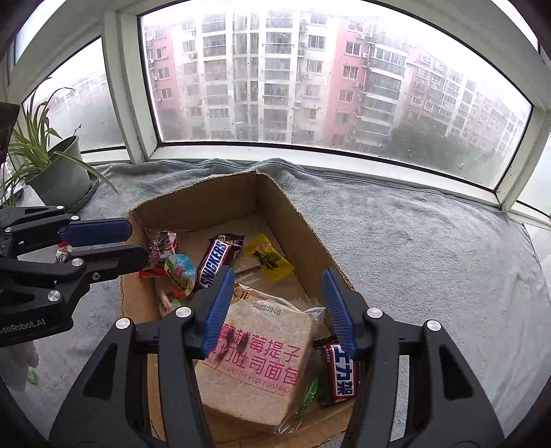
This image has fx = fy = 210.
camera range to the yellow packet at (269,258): 23 centimeters
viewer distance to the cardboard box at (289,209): 21 centimeters
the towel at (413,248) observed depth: 24 centimeters
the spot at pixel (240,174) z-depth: 23 centimeters
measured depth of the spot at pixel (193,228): 25 centimeters
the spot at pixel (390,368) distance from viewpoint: 5 centimeters
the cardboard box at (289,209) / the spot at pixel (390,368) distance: 17 centimeters
